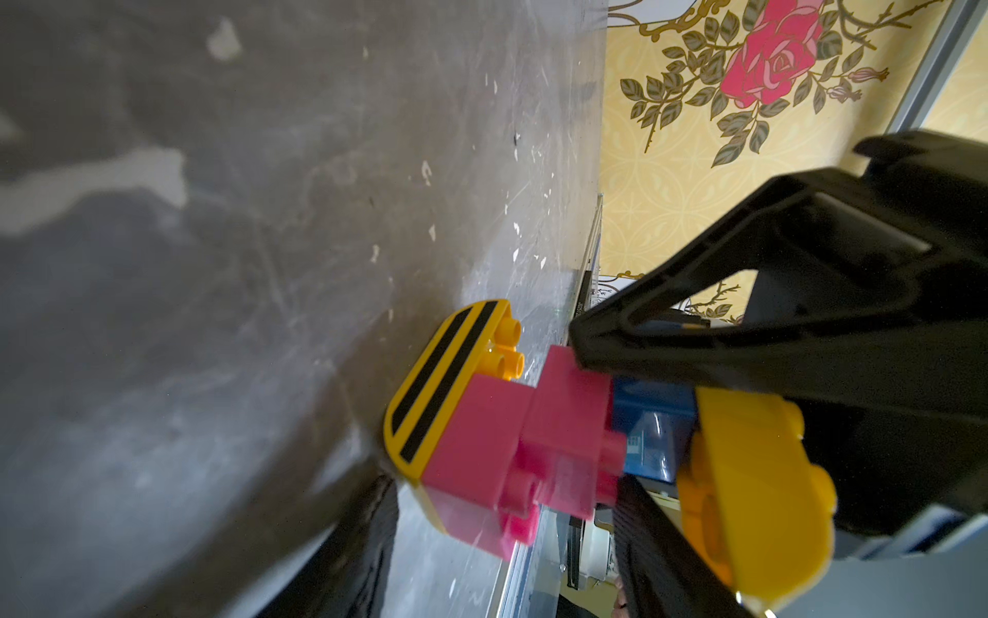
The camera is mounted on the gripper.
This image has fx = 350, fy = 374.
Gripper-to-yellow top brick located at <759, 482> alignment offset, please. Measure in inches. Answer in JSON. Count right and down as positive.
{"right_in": 2.3, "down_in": -0.8}
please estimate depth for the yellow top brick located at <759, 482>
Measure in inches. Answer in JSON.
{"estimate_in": 3.0}
